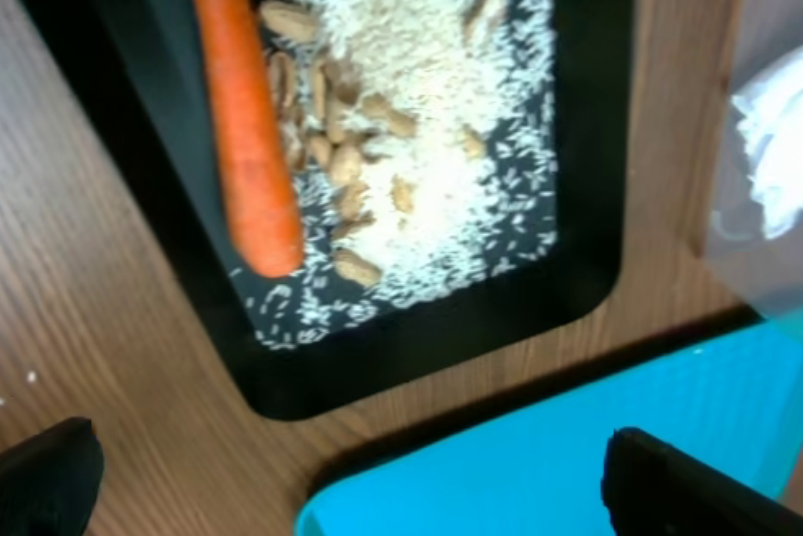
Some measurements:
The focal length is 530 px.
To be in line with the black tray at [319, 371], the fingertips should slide eighteen millimetres left.
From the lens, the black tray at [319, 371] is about two hundred seventy-one millimetres away.
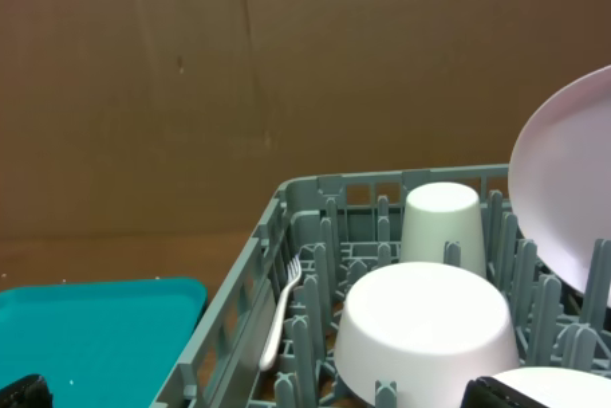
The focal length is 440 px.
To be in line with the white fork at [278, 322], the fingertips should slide sixteen millimetres right.
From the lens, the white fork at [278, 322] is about three hundred seventy-five millimetres away.
